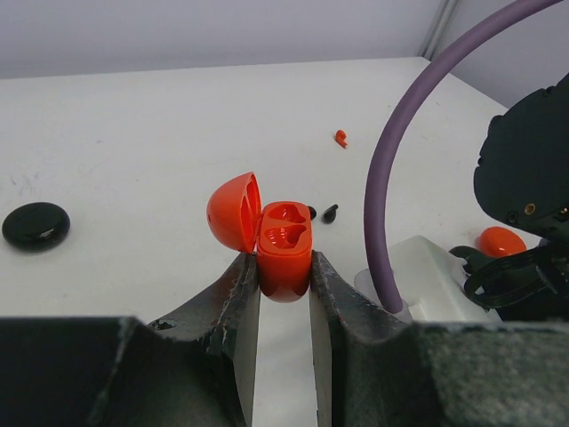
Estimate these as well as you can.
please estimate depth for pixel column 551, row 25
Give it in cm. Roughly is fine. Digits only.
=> 65
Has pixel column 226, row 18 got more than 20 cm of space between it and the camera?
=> Yep
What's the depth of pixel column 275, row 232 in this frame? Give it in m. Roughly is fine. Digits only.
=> 0.13
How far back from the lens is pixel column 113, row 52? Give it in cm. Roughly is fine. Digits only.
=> 54
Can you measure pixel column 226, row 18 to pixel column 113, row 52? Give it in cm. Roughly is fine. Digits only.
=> 19
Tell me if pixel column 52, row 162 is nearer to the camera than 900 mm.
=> Yep
